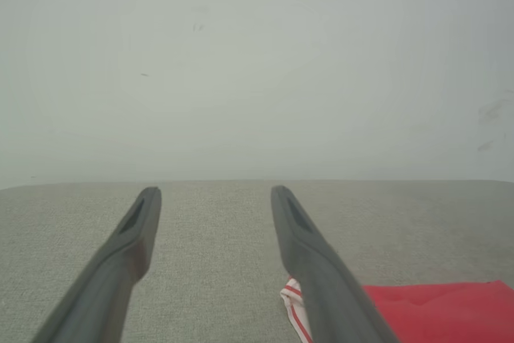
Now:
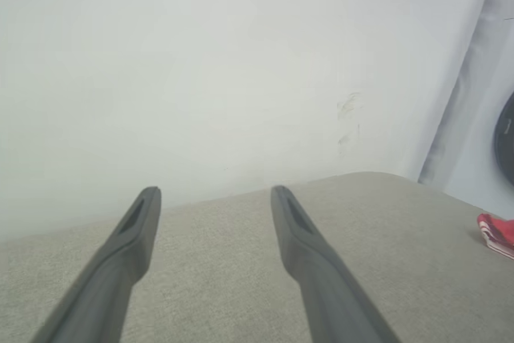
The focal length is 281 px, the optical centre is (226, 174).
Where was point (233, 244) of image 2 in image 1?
[360, 206]
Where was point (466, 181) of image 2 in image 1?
out of view
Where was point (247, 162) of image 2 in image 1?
[375, 154]
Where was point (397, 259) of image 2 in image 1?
[507, 243]
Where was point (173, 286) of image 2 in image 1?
[317, 219]
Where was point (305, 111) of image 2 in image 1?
[443, 113]
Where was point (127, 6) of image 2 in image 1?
[297, 22]
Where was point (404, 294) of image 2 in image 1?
[504, 264]
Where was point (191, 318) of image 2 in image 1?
[329, 236]
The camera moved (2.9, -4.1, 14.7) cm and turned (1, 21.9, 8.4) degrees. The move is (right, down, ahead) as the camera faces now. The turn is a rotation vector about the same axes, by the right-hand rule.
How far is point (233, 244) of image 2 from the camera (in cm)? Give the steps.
In image 1: (360, 206)
Lens distortion: small
Corrected for the turn = (360, 206) rotated by (-1, -21.9, -8.4) degrees = (247, 197)
Disparity in y = 197 - 244 = -47 px
Pixels from centre = 197 - 174 = 23 px
Depth = (focal length * move down - pixels from centre * move ahead) / disparity = (281 * (-4.1) - 23 * 14.7) / (-47) = (-1152.1 - 338.1) / (-47) = -1490.2 / (-47) = 31.7 cm
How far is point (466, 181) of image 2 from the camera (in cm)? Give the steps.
In image 1: out of view, so can't triangulate
Depth by eye: about 92.6 cm
